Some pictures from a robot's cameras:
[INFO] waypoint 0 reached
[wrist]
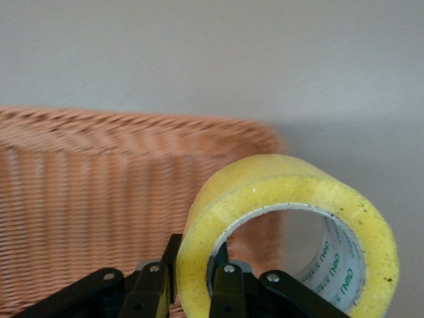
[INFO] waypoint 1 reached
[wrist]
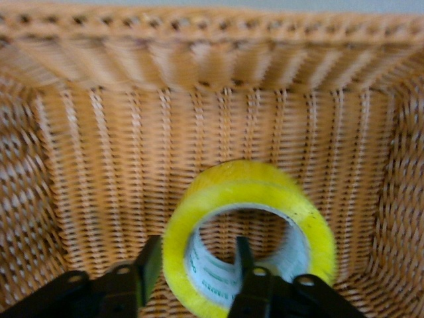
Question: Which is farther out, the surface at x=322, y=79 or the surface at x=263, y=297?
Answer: The surface at x=322, y=79.

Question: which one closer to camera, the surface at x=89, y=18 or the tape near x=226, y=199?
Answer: The surface at x=89, y=18.

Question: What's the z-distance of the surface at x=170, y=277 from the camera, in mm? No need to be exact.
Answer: 174 mm.

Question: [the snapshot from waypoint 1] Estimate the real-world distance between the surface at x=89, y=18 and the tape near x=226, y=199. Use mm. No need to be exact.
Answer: 121 mm.

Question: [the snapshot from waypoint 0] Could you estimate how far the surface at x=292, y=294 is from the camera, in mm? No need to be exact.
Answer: 100 mm.

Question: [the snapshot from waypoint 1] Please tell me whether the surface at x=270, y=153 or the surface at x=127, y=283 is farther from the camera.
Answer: The surface at x=270, y=153.

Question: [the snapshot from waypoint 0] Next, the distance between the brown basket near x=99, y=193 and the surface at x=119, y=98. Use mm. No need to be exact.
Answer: 101 mm.

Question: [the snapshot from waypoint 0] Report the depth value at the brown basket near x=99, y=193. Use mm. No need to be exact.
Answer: 270 mm.

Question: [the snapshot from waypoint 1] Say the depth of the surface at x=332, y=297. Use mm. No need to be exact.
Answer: 98 mm.

